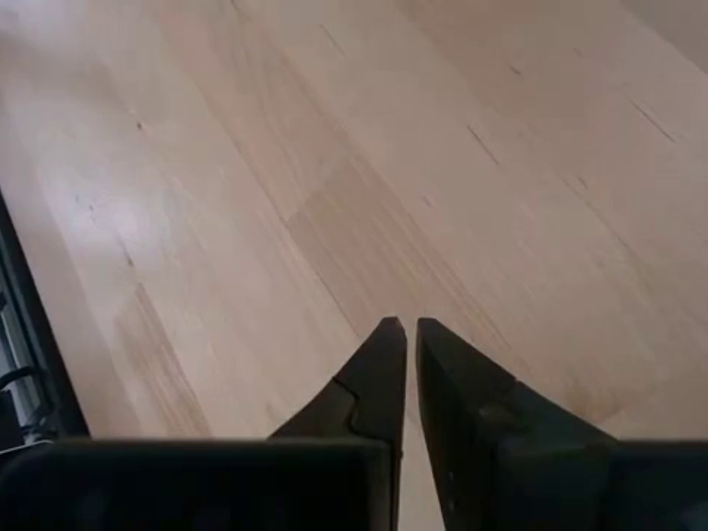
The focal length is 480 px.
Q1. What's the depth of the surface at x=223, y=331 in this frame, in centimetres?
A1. about 22.5 centimetres

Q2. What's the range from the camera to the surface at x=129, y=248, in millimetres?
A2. about 267 millimetres

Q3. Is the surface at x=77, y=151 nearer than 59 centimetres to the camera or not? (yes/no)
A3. yes

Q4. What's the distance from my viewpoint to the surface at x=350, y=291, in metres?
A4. about 0.190 metres

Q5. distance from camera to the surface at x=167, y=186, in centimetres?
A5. about 25.3 centimetres

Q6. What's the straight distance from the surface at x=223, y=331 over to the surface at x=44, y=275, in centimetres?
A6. about 16.6 centimetres

